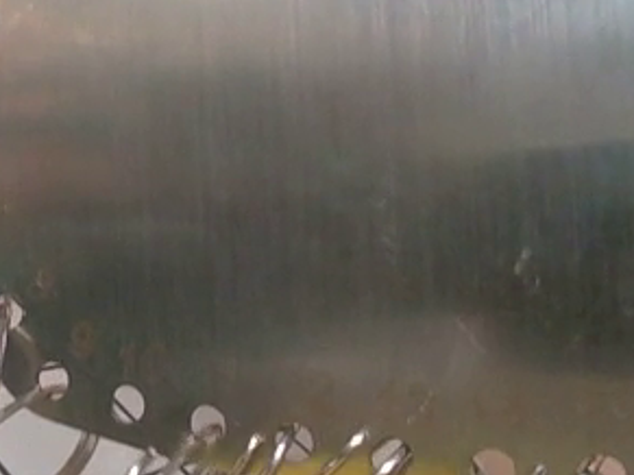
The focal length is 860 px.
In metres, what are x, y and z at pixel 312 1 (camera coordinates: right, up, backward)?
(-0.001, 0.024, -0.087)

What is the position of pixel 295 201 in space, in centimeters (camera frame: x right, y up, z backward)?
(-0.2, 0.4, -8.8)

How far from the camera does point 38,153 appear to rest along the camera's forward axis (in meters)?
0.09

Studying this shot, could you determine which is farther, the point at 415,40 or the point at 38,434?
the point at 38,434

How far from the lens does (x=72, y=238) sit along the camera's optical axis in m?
0.09

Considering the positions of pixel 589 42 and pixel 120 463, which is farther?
pixel 120 463

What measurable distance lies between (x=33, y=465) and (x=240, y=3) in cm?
39.3

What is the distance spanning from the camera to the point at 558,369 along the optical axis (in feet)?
0.27

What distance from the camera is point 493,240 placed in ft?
0.28

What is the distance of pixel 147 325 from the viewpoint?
9.3 centimetres

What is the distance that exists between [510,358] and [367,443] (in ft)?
0.06

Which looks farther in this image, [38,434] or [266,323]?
[38,434]

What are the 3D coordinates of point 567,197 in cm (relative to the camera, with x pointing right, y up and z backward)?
(2.3, 0.4, -8.2)

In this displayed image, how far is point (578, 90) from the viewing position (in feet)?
0.27

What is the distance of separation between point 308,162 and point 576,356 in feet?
0.10

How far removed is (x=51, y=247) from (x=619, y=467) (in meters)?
0.06

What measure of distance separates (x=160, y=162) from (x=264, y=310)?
1.9 centimetres

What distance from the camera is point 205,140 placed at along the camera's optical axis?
8.9 centimetres

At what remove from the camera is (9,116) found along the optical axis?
0.09 metres

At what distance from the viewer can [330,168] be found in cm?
8.7
